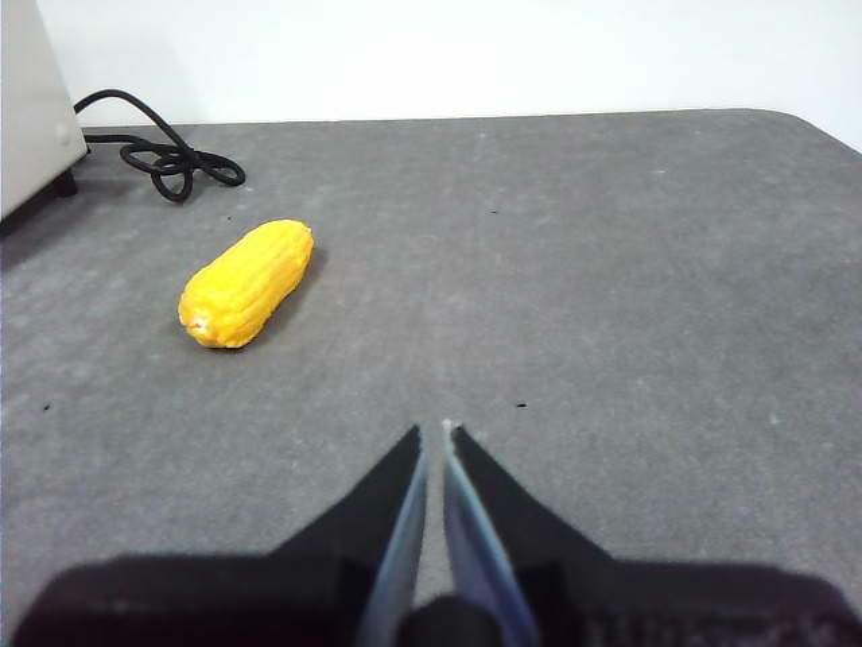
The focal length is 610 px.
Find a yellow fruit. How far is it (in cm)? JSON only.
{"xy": [229, 299], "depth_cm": 33.8}
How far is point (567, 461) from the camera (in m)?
0.279
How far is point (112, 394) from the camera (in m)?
0.325
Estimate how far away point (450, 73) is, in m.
0.716
